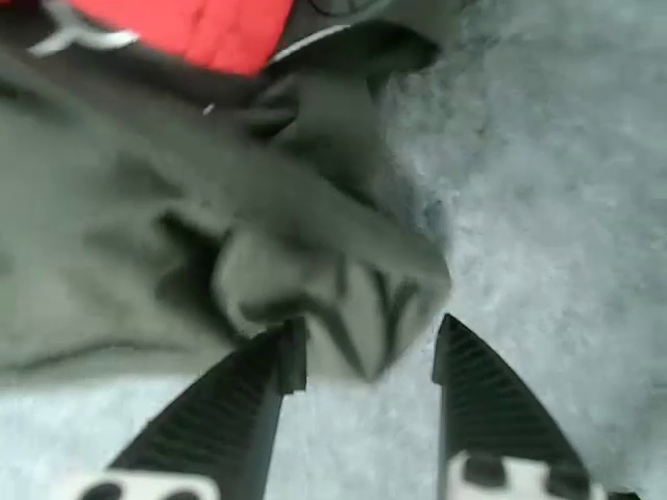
1. Of pixel (635, 253) and pixel (106, 26), which sits deeper in the scene?
A: pixel (106, 26)
B: pixel (635, 253)
B
2. From this vantage point, how far off is pixel (258, 80)?
A: 24 cm
B: 12 cm
C: 8 cm
D: 17 cm
B
3. From where this photo was taken, how far away is pixel (220, 214)?
A: 12 cm
B: 6 cm
C: 9 cm
A
4. how far pixel (220, 214) from pixel (399, 280)
A: 8 cm
B: 2 cm
C: 3 cm
D: 5 cm
A
5. Is the camera closer to pixel (181, 238) than to pixel (399, 280)?
A: Yes
B: No
A
6. Give the depth of pixel (90, 186) relative to the camera.
A: 21 cm
B: 42 cm
C: 81 cm
D: 11 cm
D
7. Estimate, in the real 3D scene, the distance from pixel (258, 80) to pixel (635, 253).
A: 9 cm
B: 15 cm
B
